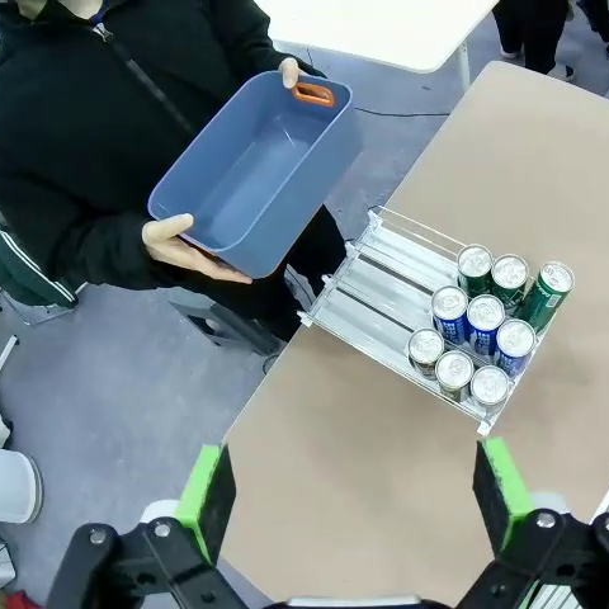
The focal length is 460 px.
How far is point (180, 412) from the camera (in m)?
1.811
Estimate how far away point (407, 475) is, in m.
0.685
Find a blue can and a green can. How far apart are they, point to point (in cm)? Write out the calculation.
Blue can: at (449, 301), depth ≈ 62.0 cm
Green can: at (551, 288), depth ≈ 58.1 cm
Offset across the image ≈ 13.7 cm
Depth offset = 62.0 - 58.1 = 3.9 cm
Straight-line distance = sqrt(offset across the image^2 + depth offset^2) = sqrt(13.7^2 + 3.9^2) = 14.2 cm
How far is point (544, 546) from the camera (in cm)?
8.6
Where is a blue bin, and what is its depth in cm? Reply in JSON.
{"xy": [264, 165], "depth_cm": 65.1}
